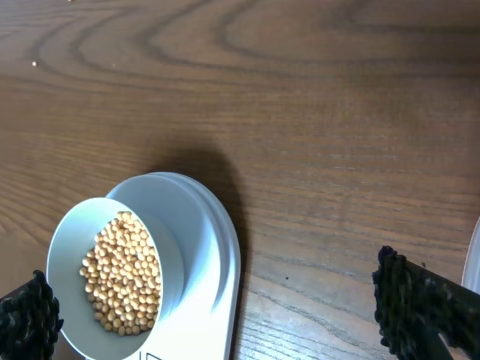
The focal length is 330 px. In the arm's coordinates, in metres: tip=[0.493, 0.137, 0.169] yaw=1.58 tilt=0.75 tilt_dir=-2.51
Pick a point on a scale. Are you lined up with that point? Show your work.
Scale: at (165, 195)
Going straight down, the gripper lands at: (313, 256)
Offset right in the image ~ -0.109 m
Offset up in the image ~ 0.047 m
Image right, in the arm's axes = (cos(yaw), sin(yaw)) = (cos(1.58), sin(1.58)) = (-0.009, 1.000)
Image up, in the arm's axes = (-sin(yaw), cos(yaw)) = (-1.000, -0.009)
Move = offset right * image right + offset up * image up = -0.109 * (-0.009, 1.000) + 0.047 * (-1.000, -0.009) = (-0.046, -0.109) m
New position = tip + move = (0.493, 0.137) + (-0.046, -0.109) = (0.447, 0.028) m
Distance to move = sqrt((-0.046)**2 + (-0.109)**2) = 0.118 m
Lined up (within 0.02 m)? 0.118 >= 0.02, so no
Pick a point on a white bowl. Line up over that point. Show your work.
White bowl: at (99, 344)
Going straight down, the gripper lands at: (313, 256)
Offset right in the image ~ -0.150 m
Offset up in the image ~ -0.069 m
Image right, in the arm's axes = (cos(yaw), sin(yaw)) = (cos(1.58), sin(1.58)) = (-0.009, 1.000)
Image up, in the arm's axes = (-sin(yaw), cos(yaw)) = (-1.000, -0.009)
Move = offset right * image right + offset up * image up = -0.150 * (-0.009, 1.000) + (-0.069) * (-1.000, -0.009) = (0.070, -0.149) m
New position = tip + move = (0.493, 0.137) + (0.070, -0.149) = (0.563, -0.012) m
Distance to move = sqrt(0.070**2 + (-0.149)**2) = 0.165 m
Already lined up (within 0.02 m)? 0.165 >= 0.02, so no
